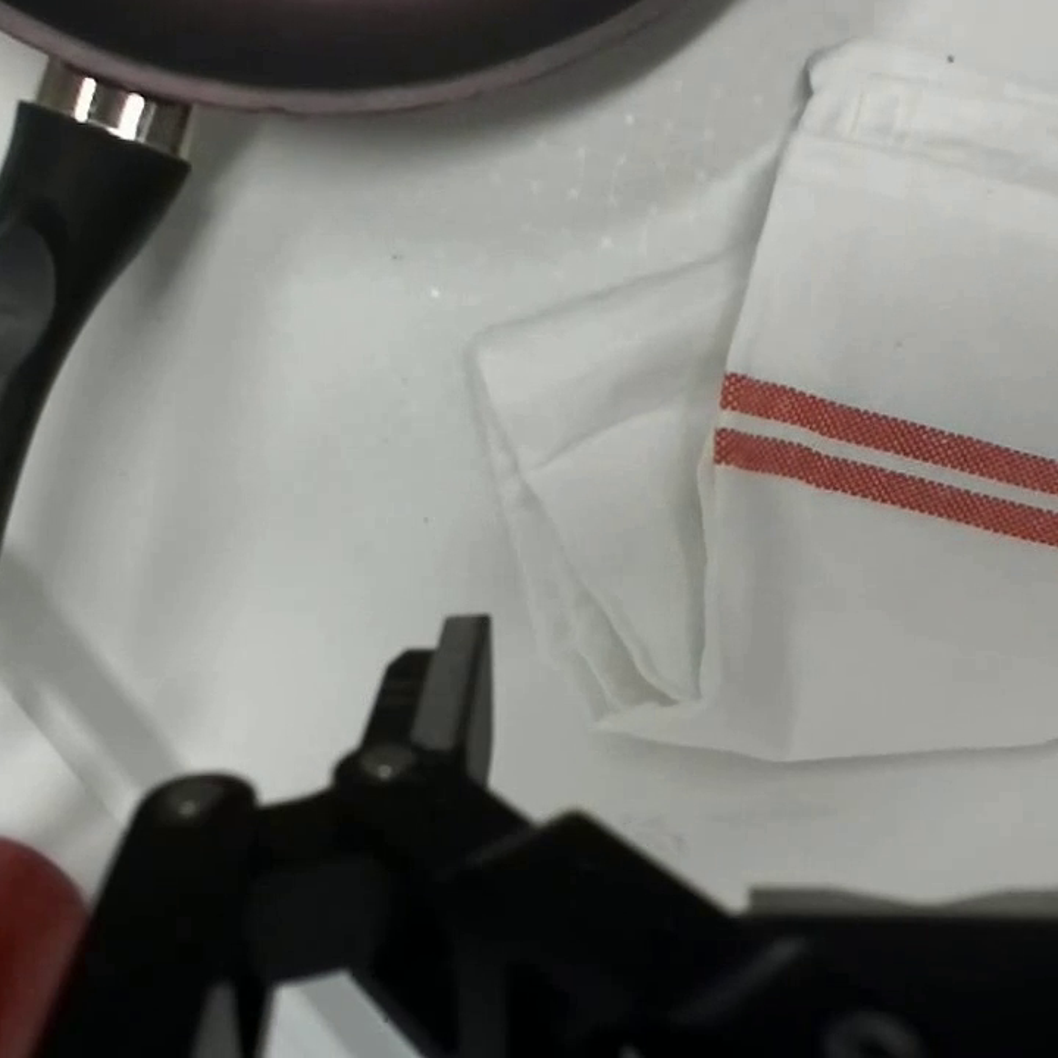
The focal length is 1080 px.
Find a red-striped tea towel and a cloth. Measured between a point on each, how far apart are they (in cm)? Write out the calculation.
Red-striped tea towel: at (991, 340), depth ~ 29.4 cm
Cloth: at (729, 607), depth ~ 30.1 cm
Offset in the image plane ~ 10.2 cm
Depth offset = 30.1 - 29.4 = 0.7 cm
Total distance = sqrt(offset in the image plane**2 + depth offset**2) = sqrt(10.2**2 + 0.7**2) = 10.2 cm
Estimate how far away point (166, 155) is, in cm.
27.8
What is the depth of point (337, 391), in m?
0.329
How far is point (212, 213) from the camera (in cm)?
32.0
